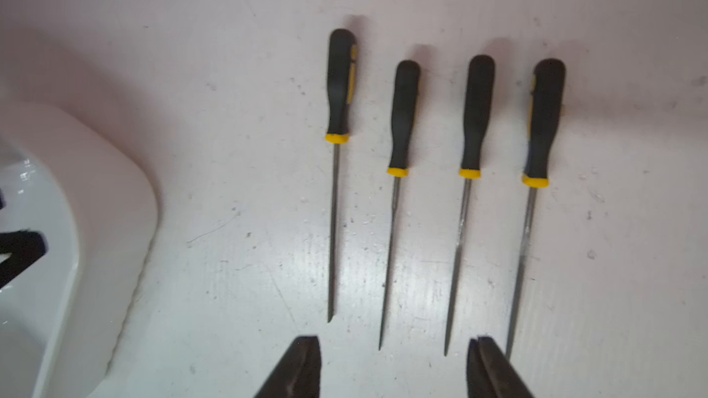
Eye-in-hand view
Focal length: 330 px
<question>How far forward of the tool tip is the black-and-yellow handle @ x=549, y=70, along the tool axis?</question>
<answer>~10.6 centimeters.</answer>
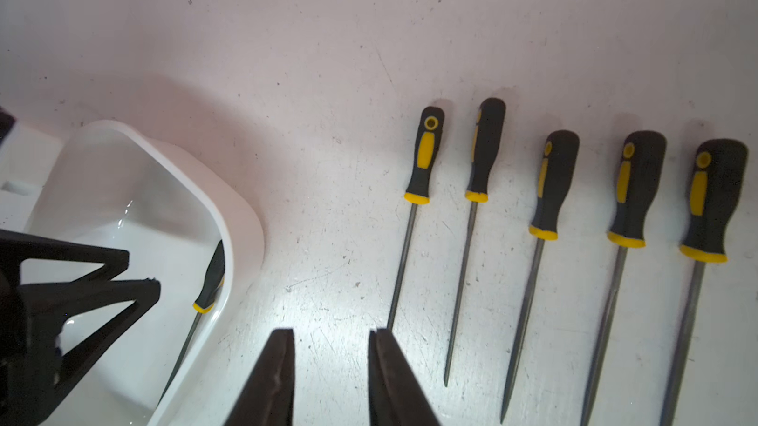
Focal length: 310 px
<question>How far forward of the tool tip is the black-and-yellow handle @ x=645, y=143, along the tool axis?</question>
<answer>~10.0 centimeters.</answer>
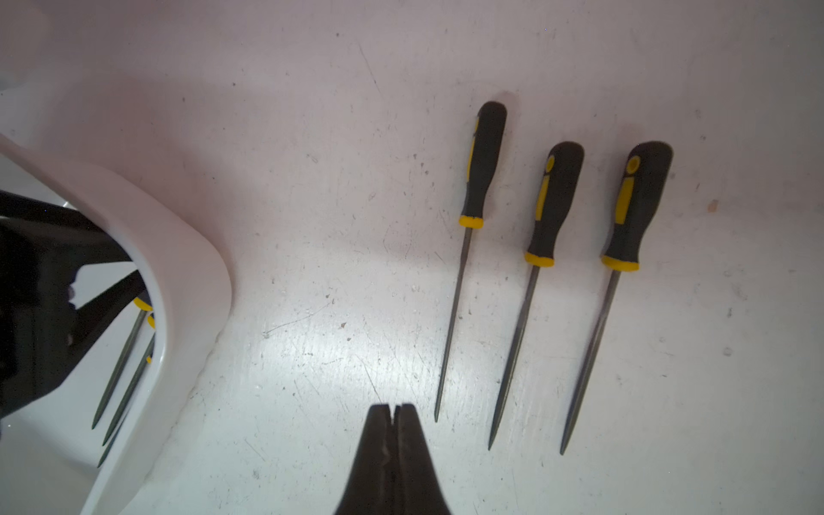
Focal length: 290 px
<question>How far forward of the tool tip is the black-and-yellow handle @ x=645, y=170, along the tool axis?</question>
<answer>~8.4 centimeters.</answer>
